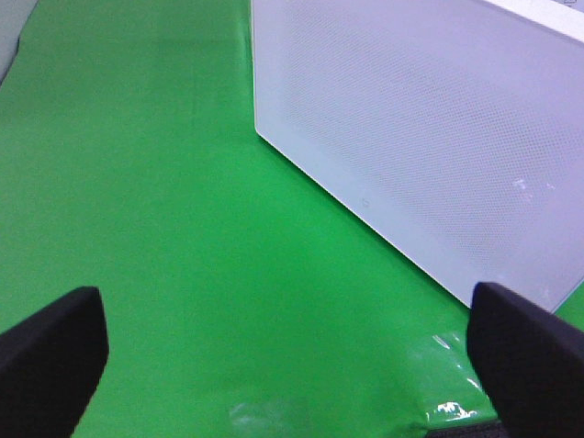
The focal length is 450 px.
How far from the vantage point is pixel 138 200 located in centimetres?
49.6

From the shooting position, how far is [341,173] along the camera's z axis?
18.08 inches

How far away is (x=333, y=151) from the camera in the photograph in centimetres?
45.0

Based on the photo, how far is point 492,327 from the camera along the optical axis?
0.11 metres

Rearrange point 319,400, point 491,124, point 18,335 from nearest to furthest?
point 18,335 < point 491,124 < point 319,400

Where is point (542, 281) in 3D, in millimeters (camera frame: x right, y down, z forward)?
(179, 44, 330)

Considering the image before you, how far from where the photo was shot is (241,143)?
56.1 centimetres

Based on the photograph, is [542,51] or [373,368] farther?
[373,368]

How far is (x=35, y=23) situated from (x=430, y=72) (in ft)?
2.35

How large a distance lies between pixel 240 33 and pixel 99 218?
416 millimetres

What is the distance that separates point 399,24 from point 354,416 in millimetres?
291

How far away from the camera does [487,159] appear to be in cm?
31.2

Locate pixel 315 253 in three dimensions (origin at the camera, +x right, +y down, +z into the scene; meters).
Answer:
(0.023, 0.035, 0.456)

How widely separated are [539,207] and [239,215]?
0.942 ft

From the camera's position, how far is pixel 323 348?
39.2 cm

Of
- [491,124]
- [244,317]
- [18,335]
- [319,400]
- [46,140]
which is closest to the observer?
[18,335]

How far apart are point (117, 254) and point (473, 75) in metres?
0.35

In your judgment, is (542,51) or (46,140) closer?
(542,51)

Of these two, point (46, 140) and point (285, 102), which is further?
point (46, 140)

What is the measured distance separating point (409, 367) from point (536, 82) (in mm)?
240

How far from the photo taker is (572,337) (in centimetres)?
9.1

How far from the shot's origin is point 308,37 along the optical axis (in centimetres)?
39.6

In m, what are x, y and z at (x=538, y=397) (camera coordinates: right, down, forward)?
(0.050, 0.036, 0.095)
